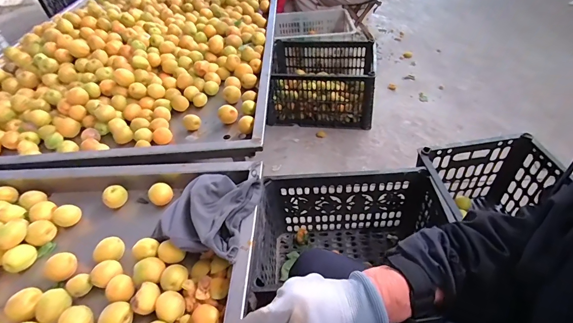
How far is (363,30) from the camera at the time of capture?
6.294 ft

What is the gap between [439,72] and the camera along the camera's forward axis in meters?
1.636

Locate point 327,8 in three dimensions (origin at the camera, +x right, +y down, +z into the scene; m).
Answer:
(0.240, -0.883, 1.793)

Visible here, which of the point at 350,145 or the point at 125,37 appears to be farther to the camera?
the point at 350,145

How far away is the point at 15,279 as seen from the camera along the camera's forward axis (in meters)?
0.602

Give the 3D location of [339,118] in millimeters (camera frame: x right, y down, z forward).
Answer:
(236, -189, 1386)

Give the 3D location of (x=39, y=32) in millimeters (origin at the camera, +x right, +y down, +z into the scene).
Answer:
(-799, -419, 1044)

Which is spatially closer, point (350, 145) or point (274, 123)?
point (350, 145)

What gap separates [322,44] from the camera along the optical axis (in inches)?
58.66

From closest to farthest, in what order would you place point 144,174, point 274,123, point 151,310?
point 151,310
point 144,174
point 274,123

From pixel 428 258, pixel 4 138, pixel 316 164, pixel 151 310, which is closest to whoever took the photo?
pixel 428 258

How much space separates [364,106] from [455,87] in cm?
57.7

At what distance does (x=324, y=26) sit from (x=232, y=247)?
157.9 centimetres

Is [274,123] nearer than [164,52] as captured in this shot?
No

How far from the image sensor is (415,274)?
314 millimetres

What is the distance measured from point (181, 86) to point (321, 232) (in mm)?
619

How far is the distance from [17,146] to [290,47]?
1.088m

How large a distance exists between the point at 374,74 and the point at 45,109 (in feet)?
3.472

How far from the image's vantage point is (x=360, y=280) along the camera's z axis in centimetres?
31.4

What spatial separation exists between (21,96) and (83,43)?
0.228m

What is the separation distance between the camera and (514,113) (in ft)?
4.504

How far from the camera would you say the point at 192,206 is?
55.4 centimetres

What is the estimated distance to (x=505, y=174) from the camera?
3.125 feet
